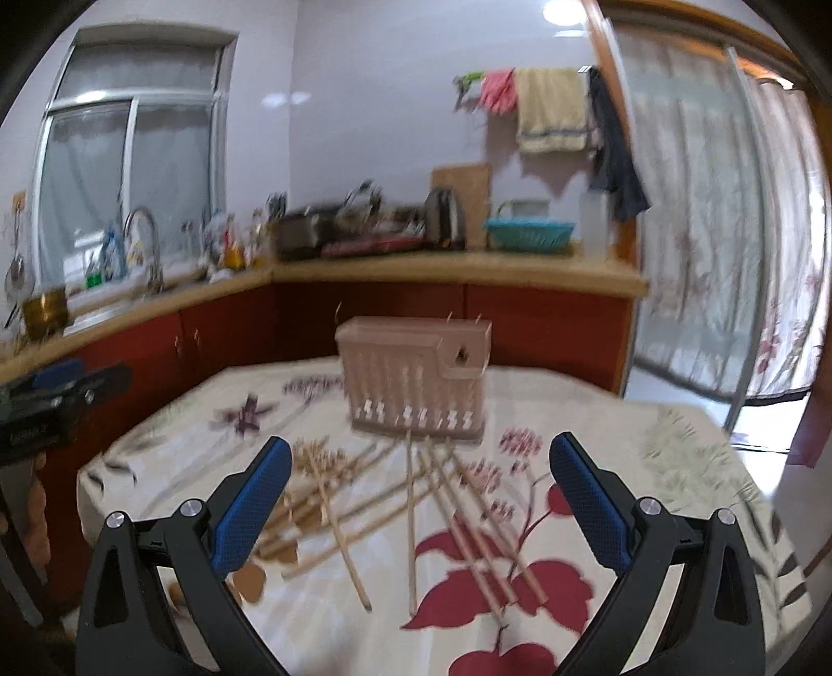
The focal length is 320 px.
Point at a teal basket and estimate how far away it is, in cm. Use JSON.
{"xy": [533, 235], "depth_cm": 85.1}
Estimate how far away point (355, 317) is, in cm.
89.5
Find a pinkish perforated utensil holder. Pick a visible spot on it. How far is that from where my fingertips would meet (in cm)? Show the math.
Where the fingertips would meet: at (422, 438), depth ≈ 12.9 cm
Pinkish perforated utensil holder: at (411, 374), depth ≈ 36.8 cm
Ahead = object depth - fingertip depth = 36.8 - 12.9 = 23.9 cm
Right of the fingertips ≈ -1.0 cm
Down from the fingertips ≈ -0.9 cm
Total distance = √(ahead² + right² + down²) = √(23.9² + (-1.0)² + (-0.9)²) = 23.9 cm
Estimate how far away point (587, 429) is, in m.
0.40
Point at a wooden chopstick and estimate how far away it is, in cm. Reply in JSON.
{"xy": [507, 587], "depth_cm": 19.7}
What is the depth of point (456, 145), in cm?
109.1
